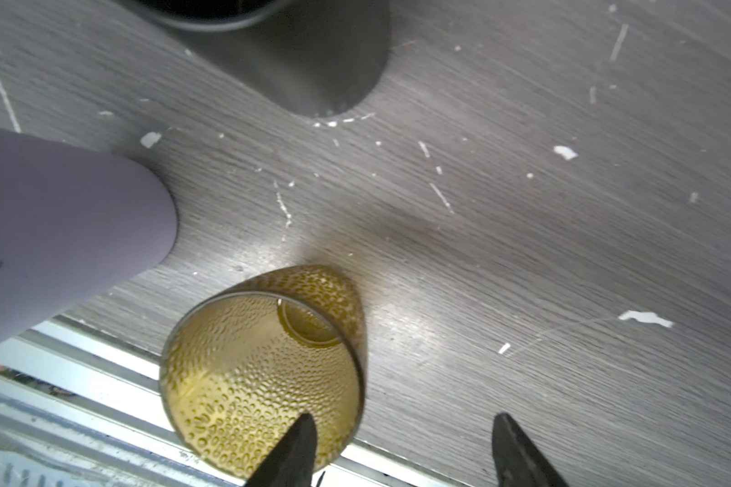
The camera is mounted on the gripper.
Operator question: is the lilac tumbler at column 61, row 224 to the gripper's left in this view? Yes
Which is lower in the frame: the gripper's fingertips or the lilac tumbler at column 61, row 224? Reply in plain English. In the frame, the gripper's fingertips appear lower than the lilac tumbler at column 61, row 224.
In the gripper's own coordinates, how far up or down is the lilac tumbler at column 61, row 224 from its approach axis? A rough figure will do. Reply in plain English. Jog 46 mm up.
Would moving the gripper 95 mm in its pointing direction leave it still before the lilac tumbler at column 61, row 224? No
